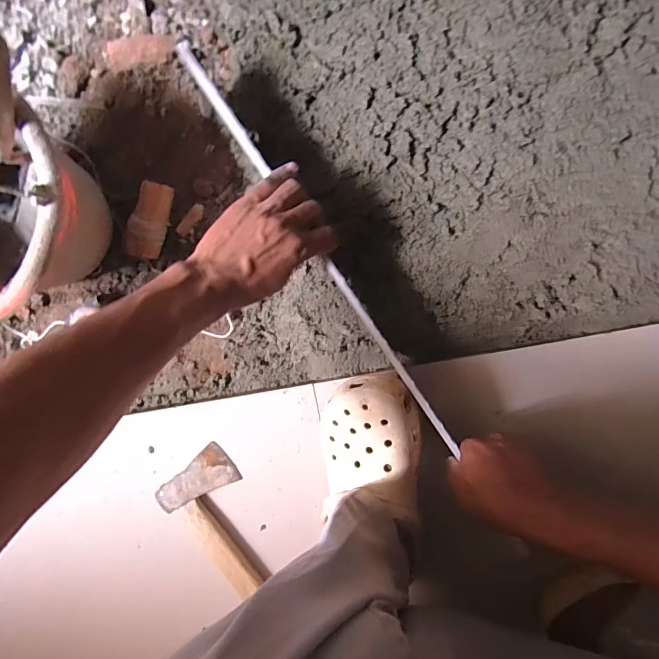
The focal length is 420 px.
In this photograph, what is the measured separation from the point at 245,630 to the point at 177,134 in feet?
1.719

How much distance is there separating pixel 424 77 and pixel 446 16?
6.2 cm

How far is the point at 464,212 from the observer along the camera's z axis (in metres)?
0.458

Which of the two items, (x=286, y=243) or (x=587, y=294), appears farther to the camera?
(x=587, y=294)

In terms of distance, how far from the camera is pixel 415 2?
0.436m

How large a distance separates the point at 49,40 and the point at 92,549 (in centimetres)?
63.5

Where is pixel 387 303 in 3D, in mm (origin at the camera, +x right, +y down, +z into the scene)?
(68, -31, 490)

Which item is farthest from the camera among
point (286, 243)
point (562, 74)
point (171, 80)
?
point (171, 80)

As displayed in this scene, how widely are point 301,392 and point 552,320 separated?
296 millimetres

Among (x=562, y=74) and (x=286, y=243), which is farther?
(x=562, y=74)

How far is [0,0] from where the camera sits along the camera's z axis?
500 millimetres

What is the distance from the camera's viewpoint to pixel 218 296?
34.0 cm

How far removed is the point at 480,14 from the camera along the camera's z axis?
0.432 m

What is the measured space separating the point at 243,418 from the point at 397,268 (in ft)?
0.850

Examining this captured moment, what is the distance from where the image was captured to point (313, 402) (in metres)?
0.495

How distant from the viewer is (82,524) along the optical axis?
0.517 metres

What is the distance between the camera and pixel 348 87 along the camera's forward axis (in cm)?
45.5

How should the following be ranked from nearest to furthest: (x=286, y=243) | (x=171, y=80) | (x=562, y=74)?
(x=286, y=243), (x=562, y=74), (x=171, y=80)

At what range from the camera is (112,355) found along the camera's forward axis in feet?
0.878

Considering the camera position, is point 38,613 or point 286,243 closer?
point 286,243

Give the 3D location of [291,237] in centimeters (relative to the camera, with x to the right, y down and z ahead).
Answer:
(-3.3, -8.0, 36.4)

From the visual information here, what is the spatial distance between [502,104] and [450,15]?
0.351ft

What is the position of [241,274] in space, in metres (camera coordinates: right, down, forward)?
(-0.074, -0.046, 0.348)
